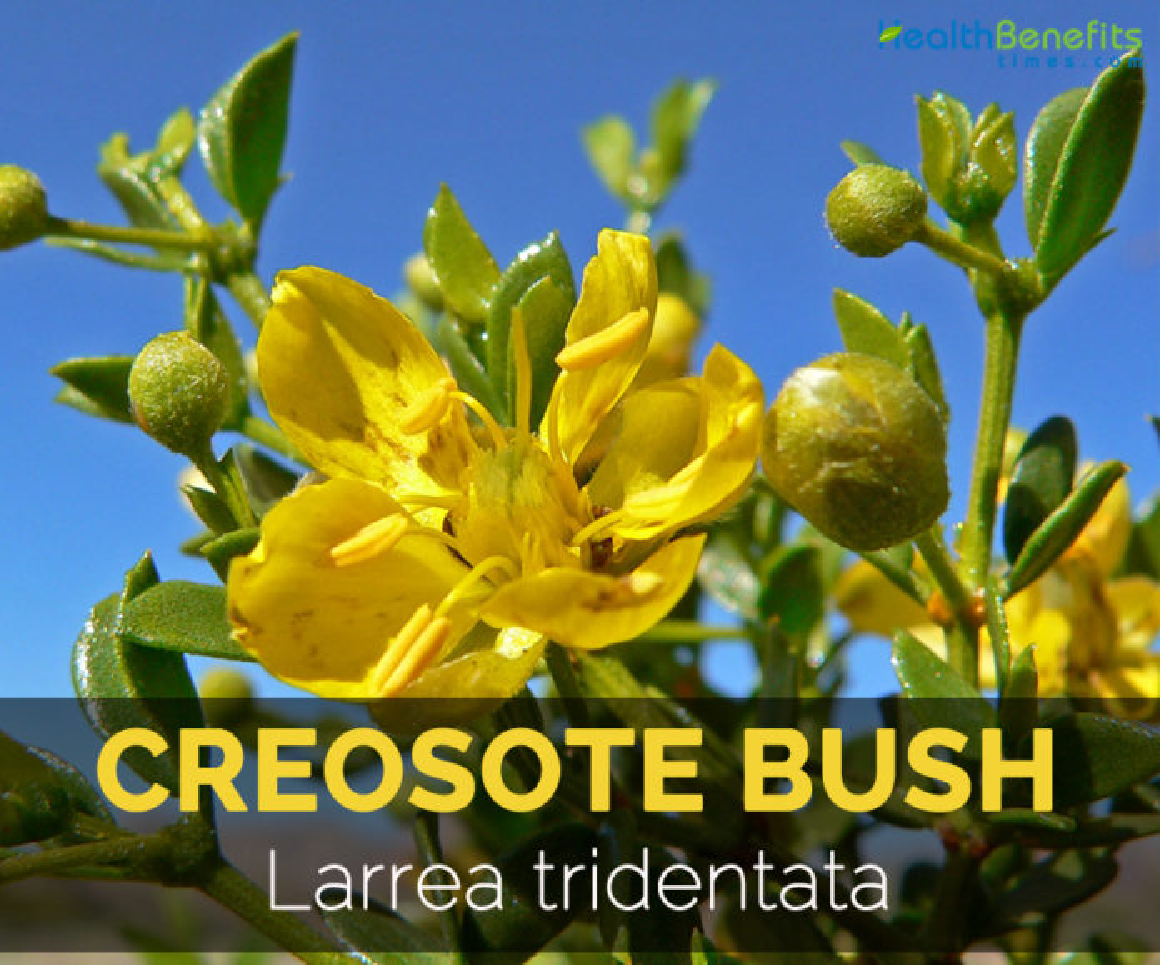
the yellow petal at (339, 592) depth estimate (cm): 8
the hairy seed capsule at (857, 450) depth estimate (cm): 7
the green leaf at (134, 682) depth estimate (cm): 8
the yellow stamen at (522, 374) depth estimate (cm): 8
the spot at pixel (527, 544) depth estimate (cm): 8
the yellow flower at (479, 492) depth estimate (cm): 8
